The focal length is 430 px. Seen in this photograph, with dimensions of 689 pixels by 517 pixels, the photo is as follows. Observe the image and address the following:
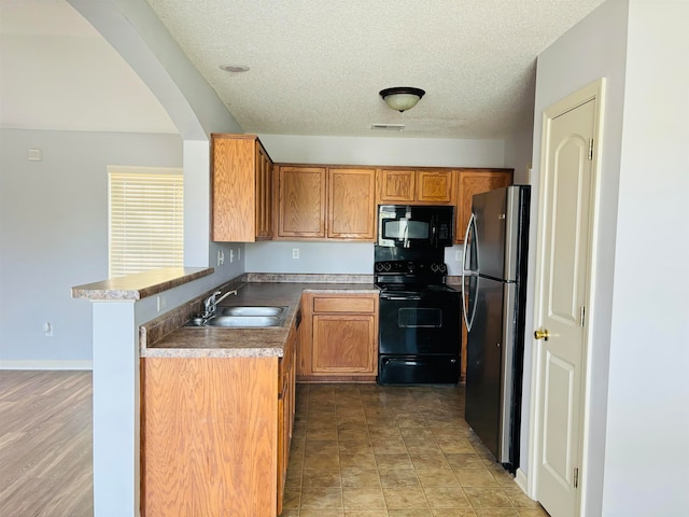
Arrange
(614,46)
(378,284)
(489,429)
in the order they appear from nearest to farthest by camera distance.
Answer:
(614,46) < (489,429) < (378,284)

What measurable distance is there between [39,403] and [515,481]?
3598 millimetres

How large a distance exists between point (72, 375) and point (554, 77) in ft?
15.4

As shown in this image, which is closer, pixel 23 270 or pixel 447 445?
pixel 447 445

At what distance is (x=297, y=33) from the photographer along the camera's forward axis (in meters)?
2.21

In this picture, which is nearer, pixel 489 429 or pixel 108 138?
pixel 489 429

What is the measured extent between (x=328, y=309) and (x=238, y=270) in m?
0.98

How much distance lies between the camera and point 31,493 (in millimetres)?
2279

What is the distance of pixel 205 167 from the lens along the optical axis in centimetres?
299

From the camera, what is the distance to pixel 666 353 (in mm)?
1685

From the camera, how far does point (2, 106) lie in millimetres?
3869

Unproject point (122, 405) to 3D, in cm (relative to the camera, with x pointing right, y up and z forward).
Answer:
(-91, -60, 176)

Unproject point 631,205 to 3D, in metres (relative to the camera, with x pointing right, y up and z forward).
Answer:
(1.11, 0.21, 1.65)

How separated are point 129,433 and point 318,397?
2155mm

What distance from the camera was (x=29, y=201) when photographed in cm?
426

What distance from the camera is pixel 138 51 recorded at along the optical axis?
6.66 ft

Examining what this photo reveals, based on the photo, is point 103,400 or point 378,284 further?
point 378,284

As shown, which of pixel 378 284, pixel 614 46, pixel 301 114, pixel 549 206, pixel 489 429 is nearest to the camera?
pixel 614 46

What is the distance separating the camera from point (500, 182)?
433 centimetres

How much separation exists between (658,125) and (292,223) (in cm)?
314

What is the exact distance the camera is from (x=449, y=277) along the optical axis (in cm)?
462

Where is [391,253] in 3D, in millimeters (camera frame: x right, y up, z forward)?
(502, 52, 4598)

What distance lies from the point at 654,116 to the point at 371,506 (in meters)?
2.20
